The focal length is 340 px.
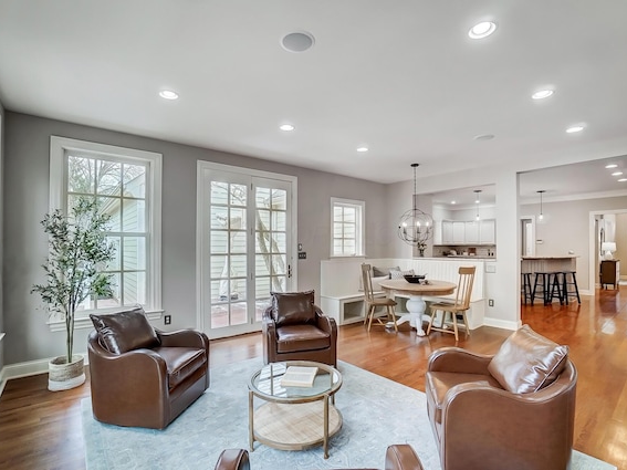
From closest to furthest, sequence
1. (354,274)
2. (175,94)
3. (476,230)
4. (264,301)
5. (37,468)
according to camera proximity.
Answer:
1. (37,468)
2. (175,94)
3. (264,301)
4. (354,274)
5. (476,230)

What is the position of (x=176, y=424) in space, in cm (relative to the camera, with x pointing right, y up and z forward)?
(-99, -137, 252)

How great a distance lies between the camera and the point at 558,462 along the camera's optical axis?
5.57 ft

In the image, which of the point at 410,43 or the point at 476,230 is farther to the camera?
the point at 476,230

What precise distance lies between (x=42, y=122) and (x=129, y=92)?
1.35 metres

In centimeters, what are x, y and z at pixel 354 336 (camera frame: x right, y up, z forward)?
(59, -146, 493)

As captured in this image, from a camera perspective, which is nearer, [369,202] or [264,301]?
[264,301]

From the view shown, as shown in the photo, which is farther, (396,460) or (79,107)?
(79,107)

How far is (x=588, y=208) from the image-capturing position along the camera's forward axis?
28.2ft

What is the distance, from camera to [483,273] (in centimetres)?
561

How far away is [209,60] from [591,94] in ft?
10.4

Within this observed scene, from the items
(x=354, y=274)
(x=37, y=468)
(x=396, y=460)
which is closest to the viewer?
(x=396, y=460)

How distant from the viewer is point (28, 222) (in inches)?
139

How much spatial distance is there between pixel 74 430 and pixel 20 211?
2.27m

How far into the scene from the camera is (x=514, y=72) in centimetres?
257

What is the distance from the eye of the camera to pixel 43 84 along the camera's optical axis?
9.61ft

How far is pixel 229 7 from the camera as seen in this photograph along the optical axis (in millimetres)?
1944

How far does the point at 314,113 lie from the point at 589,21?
219cm

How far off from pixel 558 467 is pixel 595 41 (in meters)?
2.53

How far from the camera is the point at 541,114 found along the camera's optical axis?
3.39 meters

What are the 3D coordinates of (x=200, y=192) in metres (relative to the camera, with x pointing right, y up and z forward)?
(-1.51, 0.56, 4.66)

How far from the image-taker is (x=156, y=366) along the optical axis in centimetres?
242

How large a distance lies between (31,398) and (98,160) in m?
2.46
